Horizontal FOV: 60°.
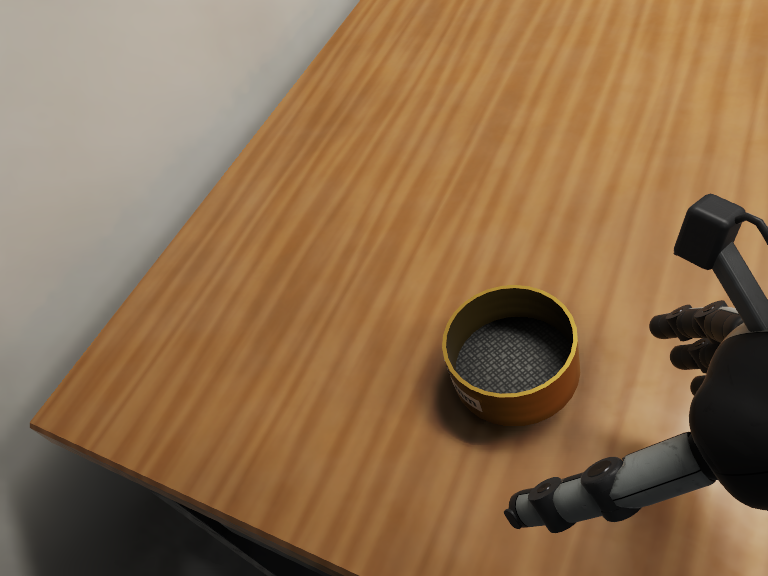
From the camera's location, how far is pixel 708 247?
0.27 m

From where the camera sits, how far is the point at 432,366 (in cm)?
55.4

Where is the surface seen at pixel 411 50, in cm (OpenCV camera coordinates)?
(3.5, -30.4, 85.6)

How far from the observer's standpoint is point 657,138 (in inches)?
25.40

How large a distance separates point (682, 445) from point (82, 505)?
764 mm

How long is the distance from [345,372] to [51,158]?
1.281 ft

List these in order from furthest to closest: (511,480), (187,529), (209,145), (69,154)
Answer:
(187,529) > (209,145) > (69,154) > (511,480)

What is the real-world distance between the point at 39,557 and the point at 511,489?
24.27 inches

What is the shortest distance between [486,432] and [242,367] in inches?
9.19

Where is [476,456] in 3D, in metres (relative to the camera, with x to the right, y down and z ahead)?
(0.069, 0.125, 0.496)

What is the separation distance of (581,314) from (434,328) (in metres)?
0.12

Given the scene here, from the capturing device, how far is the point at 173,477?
555 millimetres

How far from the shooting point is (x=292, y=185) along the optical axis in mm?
751

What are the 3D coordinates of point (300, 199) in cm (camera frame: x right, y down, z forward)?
(-9.2, -9.7, 73.2)

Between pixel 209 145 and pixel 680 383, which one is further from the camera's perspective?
pixel 209 145

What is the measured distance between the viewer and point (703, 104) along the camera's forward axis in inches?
25.85

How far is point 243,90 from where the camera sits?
899 millimetres

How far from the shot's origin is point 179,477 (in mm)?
554

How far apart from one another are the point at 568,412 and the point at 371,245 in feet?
0.85

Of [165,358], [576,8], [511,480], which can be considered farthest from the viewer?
[576,8]

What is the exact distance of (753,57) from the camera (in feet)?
2.23

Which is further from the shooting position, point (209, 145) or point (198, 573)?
point (198, 573)

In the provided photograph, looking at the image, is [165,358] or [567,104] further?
[567,104]
